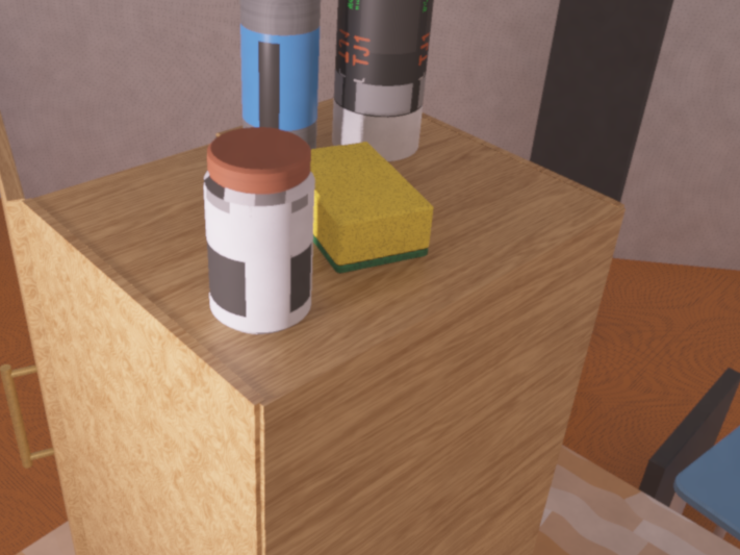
Question: Need the farther of the jar near 259,228 and point 14,225 from the camera. Return JSON.
Answer: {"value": "point 14,225"}

Question: Please estimate how far point 358,95 lies from the sponge near 365,209. (in centimetres) Round it. Return JSON.
Answer: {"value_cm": 16}

Question: what is distance between point 297,153 and point 188,339
(in centimetres) Round it. Return JSON.
Answer: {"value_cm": 13}

